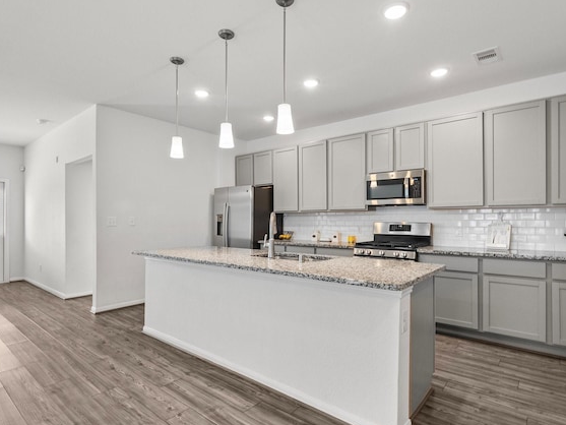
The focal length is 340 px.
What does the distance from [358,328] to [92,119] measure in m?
4.23

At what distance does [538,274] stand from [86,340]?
428 centimetres

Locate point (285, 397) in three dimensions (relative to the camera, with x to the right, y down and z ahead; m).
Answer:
(0.01, 1.24, 2.24)

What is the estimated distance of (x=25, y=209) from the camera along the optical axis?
6597mm

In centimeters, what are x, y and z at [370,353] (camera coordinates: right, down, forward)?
(49, 79, 189)

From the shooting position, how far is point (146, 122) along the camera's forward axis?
487cm

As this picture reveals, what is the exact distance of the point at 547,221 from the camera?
11.1 feet

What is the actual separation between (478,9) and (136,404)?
3.46 meters

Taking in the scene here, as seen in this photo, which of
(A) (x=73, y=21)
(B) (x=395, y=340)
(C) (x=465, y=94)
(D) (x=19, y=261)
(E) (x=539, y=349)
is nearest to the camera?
(B) (x=395, y=340)

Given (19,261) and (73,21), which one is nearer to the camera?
(73,21)

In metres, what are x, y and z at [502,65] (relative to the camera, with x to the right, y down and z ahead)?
(2.01, -1.34, 3.15)

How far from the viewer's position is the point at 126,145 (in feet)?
15.2

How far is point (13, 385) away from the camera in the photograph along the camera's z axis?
2457mm

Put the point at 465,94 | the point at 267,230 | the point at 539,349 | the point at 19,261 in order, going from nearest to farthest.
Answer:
the point at 539,349 < the point at 465,94 < the point at 267,230 < the point at 19,261

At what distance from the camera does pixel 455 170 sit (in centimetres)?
370

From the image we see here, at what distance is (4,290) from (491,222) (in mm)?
7369

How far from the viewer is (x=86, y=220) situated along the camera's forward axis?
208 inches

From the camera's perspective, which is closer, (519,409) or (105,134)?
(519,409)

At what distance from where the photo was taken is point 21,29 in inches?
106

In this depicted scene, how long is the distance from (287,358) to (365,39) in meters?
2.47

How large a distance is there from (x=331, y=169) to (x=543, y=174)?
235 cm

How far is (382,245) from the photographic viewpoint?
12.7 ft

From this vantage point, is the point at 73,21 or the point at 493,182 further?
the point at 493,182
